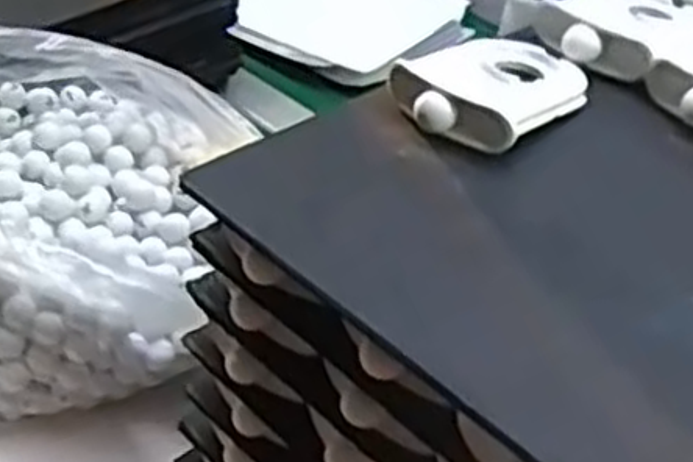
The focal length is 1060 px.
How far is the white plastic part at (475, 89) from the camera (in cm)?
41.6
